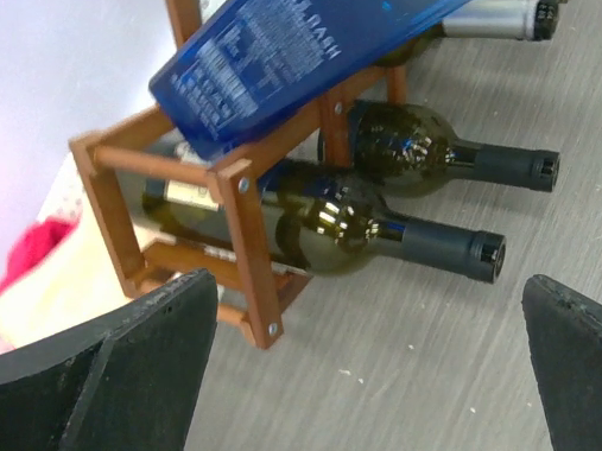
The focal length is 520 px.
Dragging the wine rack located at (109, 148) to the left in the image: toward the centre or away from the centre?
away from the centre
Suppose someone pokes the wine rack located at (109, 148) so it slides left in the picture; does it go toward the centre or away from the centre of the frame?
away from the centre
